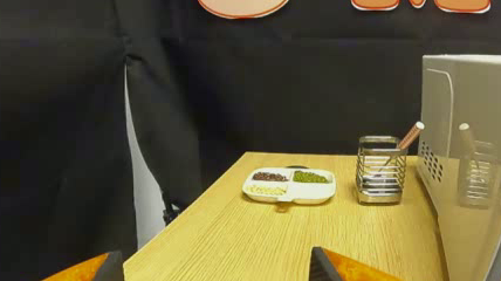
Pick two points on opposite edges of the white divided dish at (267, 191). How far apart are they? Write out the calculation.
Physical size ~ 16.7 cm
Opposite edges: (244, 182), (335, 188)
Apparent size = sqrt((335 - 244)**2 + (188 - 182)**2) = 91 px
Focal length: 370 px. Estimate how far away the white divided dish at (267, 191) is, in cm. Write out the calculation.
Depth = focal length * physical size / apparent size = 370 * 16.7 / 91 = 67.9 cm
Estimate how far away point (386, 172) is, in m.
0.57
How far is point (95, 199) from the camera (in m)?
0.96
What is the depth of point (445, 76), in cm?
45.7
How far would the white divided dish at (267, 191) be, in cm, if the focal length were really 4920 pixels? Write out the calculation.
Depth = focal length * physical size / apparent size = 4920 * 16.7 / 91 = 902.9 cm
